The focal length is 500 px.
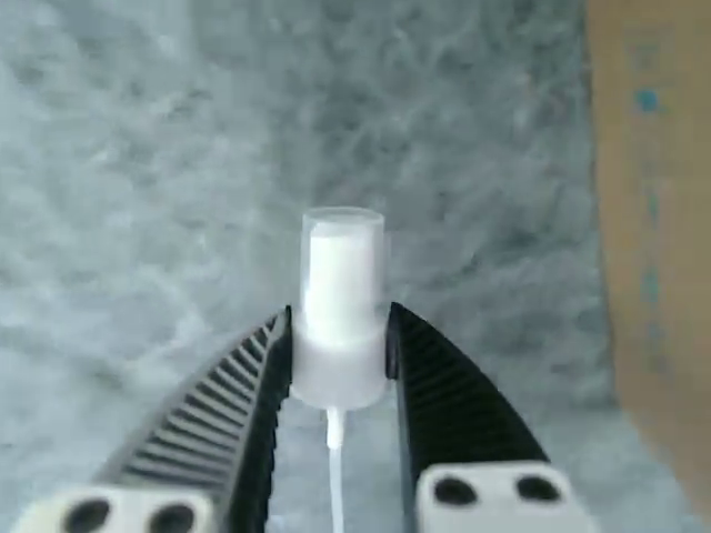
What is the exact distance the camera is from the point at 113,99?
118 millimetres

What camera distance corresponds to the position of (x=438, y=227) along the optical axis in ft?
0.44

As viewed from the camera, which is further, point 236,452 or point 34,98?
point 34,98

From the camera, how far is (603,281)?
141mm

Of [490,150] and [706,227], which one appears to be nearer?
[706,227]

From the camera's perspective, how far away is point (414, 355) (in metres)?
0.11

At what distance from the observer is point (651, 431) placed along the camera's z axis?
14.1 cm

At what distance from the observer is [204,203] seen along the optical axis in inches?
5.12

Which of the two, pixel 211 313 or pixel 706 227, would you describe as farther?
pixel 211 313

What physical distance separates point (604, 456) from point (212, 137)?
163 millimetres

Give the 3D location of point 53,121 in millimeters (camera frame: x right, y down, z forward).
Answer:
(-72, -36, 121)

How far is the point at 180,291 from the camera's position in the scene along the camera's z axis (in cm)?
14.2

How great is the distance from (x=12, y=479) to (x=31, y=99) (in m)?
0.14

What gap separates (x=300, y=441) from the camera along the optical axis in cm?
16.9

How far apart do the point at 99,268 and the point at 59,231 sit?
14mm

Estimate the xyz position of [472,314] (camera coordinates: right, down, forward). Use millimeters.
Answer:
(34, 13, 146)

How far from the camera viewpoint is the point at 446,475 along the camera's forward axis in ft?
0.25

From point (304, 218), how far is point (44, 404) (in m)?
0.11

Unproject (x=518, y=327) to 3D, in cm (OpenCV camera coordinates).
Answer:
(4.8, 1.7, 14.8)

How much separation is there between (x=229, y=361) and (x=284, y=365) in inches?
0.59
